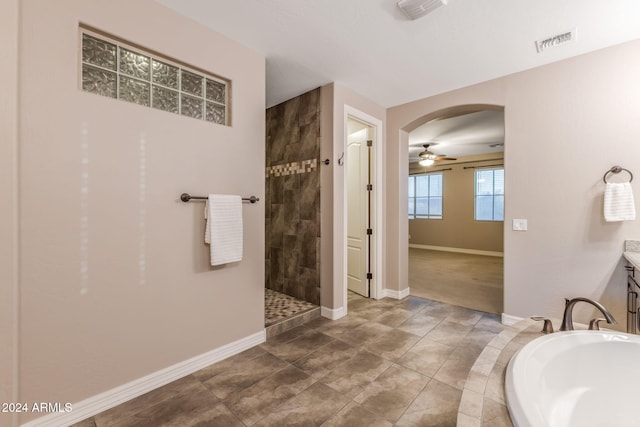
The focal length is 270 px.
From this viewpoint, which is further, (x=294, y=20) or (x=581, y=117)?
(x=581, y=117)

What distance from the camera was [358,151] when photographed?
391cm

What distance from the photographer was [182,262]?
2012 mm

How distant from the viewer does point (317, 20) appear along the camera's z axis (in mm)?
2053

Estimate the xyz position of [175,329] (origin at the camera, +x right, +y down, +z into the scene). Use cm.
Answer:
(-104, 84, 198)

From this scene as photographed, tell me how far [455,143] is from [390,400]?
596 centimetres

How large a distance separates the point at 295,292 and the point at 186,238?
5.93ft

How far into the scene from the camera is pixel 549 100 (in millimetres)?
2668

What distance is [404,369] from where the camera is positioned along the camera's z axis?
6.86ft

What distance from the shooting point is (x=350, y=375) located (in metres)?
2.01

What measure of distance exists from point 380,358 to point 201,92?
2.58m

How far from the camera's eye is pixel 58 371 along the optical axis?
151 cm

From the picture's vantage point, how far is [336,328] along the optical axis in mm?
2828

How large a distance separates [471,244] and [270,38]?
7344 mm

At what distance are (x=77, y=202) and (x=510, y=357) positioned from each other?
8.23 ft

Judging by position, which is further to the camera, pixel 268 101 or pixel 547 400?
pixel 268 101

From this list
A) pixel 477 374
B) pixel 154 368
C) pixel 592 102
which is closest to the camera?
pixel 477 374

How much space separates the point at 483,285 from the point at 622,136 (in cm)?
273

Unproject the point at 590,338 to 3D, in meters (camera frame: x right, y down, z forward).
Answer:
(1.48, 0.69, 1.50)

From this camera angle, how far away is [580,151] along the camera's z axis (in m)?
2.53

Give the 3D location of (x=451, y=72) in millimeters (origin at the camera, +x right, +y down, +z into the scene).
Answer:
(1354, -1452, 2822)

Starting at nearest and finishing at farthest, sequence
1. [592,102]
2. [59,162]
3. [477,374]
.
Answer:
1. [477,374]
2. [59,162]
3. [592,102]
